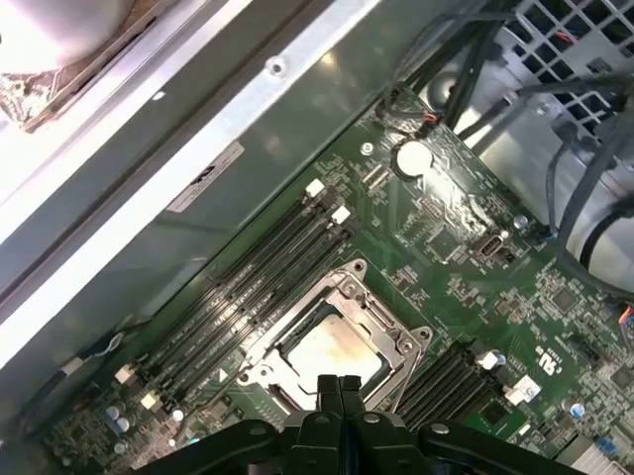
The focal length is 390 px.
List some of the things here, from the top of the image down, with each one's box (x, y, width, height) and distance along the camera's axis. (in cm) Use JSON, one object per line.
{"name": "black cable", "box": [516, 74, 116, 23], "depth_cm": 19.6}
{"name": "black cable", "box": [458, 98, 53, 44], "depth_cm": 24.7}
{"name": "black cable", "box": [557, 104, 77, 197], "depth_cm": 16.2}
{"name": "green motherboard", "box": [45, 111, 589, 363], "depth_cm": 23.1}
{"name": "black cable", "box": [546, 123, 33, 114], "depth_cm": 24.3}
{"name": "black cable", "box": [580, 196, 54, 73], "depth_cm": 23.8}
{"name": "black memory slot", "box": [152, 207, 175, 167], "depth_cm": 22.8}
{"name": "black memory slot", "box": [161, 221, 167, 165], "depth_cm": 22.9}

